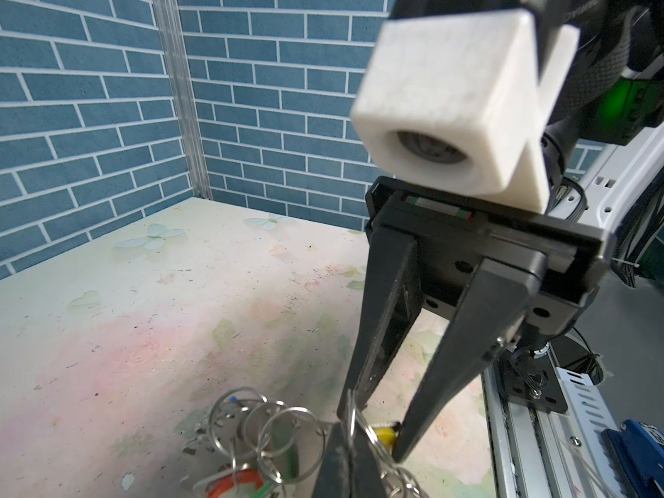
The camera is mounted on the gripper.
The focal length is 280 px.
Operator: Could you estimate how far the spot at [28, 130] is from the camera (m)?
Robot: 0.487 m.
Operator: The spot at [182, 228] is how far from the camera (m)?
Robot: 0.628 m.
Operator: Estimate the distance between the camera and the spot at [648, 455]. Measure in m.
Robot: 0.220 m.
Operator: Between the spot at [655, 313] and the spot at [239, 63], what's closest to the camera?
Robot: The spot at [655, 313].
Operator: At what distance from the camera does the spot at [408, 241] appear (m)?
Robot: 0.117 m.
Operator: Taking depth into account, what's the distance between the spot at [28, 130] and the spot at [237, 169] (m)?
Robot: 0.372 m.
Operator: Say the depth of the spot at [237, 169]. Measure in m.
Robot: 0.781 m.
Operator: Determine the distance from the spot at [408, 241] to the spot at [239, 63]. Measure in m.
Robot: 0.710 m.
